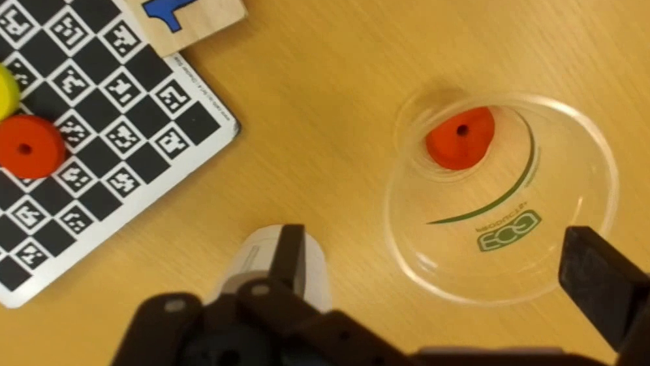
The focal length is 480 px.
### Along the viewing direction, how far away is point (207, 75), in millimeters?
283 millimeters

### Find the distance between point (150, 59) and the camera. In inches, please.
10.8 inches

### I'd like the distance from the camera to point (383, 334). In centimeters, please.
34.5 centimeters

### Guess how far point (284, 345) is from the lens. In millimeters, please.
97 millimeters

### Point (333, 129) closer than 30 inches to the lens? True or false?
True

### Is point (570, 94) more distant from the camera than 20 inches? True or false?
False

